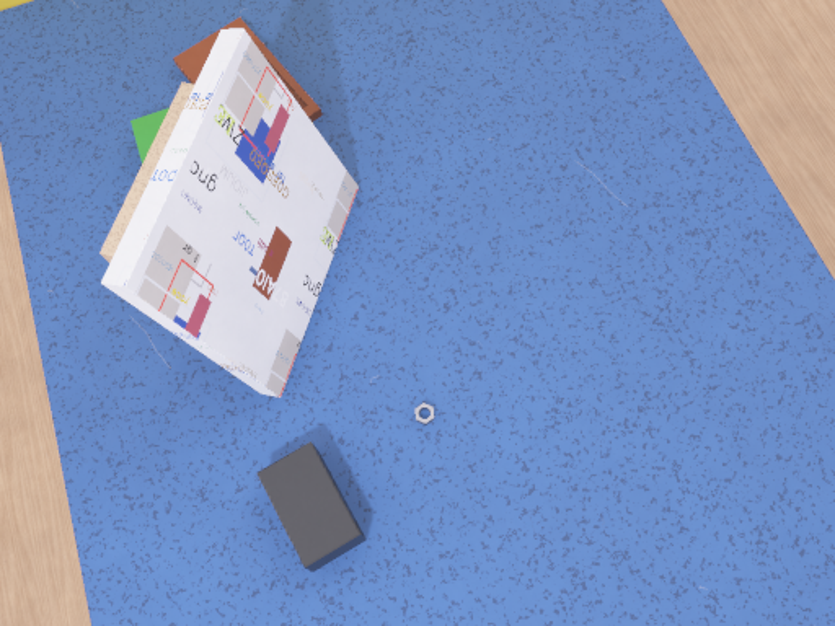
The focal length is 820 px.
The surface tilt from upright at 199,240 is 17°.
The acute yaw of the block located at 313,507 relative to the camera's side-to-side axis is 60°.
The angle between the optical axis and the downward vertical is 22°.
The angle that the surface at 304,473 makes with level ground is 0°.
